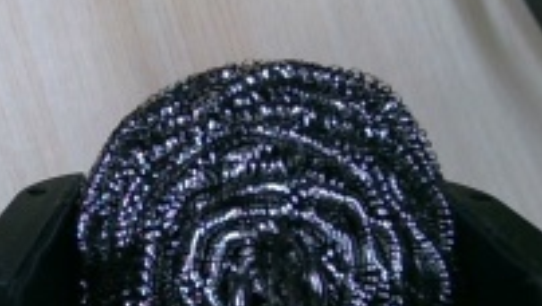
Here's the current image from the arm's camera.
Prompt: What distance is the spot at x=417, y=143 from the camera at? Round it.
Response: 7 centimeters

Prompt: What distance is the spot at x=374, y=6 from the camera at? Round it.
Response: 16 centimeters

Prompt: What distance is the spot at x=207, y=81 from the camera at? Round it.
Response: 7 centimeters

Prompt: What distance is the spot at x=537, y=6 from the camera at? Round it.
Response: 16 centimeters

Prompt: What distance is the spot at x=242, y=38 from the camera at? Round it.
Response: 16 centimeters

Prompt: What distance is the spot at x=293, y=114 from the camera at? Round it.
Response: 7 centimeters

